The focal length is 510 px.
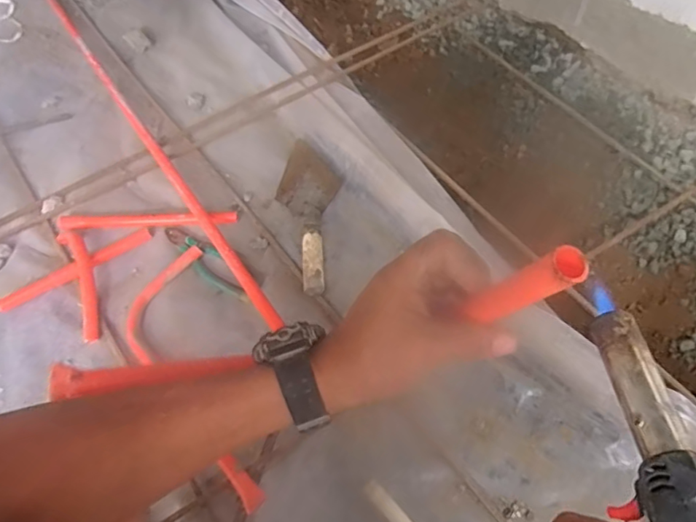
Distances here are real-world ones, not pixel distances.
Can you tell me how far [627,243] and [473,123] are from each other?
0.38 metres

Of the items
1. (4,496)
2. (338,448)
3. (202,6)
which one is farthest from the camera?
(202,6)

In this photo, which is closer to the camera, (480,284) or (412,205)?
(480,284)

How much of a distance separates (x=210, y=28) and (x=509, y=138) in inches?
28.59

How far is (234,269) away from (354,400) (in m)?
0.51

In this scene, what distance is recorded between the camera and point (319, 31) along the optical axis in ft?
3.80

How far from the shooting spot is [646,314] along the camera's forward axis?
0.82 meters

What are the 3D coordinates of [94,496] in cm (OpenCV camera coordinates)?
(-14.5, 13.5, 29.3)

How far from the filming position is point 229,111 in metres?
1.05

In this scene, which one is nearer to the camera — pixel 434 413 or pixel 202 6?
pixel 434 413

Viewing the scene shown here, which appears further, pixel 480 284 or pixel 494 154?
pixel 494 154

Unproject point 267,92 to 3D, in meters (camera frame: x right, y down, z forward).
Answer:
(-0.167, -0.350, 1.065)

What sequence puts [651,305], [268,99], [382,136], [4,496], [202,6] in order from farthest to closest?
[202,6] > [268,99] > [382,136] > [651,305] > [4,496]

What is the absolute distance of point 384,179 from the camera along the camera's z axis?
0.89m

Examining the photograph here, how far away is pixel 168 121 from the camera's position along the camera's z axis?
106.7cm

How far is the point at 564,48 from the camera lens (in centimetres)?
115.9

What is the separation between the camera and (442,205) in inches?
33.85

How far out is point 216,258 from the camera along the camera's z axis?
860mm

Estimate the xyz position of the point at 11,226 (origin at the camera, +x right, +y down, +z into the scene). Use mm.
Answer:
(-603, -62, 916)

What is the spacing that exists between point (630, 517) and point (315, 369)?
0.19 meters

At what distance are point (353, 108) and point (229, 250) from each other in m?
0.40

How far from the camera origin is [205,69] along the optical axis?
1136 millimetres

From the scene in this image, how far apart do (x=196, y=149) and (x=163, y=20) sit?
46.4cm
